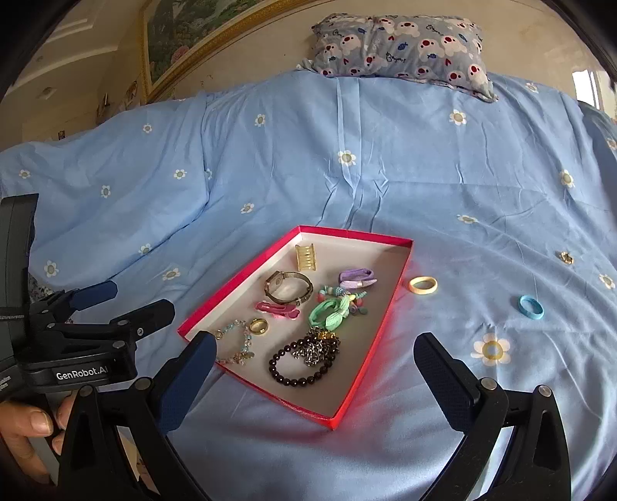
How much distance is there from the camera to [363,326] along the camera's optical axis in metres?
0.248

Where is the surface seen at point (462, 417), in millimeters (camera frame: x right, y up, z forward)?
(50, -52, 56)

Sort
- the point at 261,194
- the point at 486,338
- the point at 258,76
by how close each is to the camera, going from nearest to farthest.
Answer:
1. the point at 486,338
2. the point at 261,194
3. the point at 258,76

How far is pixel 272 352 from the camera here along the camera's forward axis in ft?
0.785

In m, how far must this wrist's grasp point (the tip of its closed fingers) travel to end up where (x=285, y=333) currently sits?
0.141

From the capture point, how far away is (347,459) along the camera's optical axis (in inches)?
4.90

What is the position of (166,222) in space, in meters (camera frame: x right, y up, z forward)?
(-0.484, 0.137, 0.660)

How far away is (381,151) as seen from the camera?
0.532 metres

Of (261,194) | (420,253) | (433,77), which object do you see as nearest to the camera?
(420,253)

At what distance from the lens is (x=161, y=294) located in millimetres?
404

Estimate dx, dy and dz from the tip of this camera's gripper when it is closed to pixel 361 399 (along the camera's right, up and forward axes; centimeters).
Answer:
(3.9, -7.7, 4.4)

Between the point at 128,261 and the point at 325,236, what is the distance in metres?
0.588

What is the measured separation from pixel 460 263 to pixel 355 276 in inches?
6.39

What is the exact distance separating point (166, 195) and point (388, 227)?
2.394 feet

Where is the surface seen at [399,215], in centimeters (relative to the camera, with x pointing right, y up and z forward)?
(17.6, 10.1, 45.7)

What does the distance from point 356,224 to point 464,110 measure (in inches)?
17.00

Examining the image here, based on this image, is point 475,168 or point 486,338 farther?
point 475,168

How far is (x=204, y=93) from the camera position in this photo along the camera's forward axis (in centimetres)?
83.1

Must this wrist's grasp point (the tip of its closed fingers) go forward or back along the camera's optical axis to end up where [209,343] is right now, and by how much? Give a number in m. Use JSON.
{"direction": "back", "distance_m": 0.036}

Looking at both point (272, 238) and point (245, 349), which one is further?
point (272, 238)

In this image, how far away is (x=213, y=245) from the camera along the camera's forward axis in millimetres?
536

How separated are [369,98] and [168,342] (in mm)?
703

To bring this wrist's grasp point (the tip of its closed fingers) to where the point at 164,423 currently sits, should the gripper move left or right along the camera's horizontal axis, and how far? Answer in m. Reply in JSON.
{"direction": "left", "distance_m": 0.049}

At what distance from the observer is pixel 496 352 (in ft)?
0.570

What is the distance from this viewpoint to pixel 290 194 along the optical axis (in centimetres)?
62.9

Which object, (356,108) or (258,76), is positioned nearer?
(356,108)

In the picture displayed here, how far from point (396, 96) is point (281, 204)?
0.441 meters
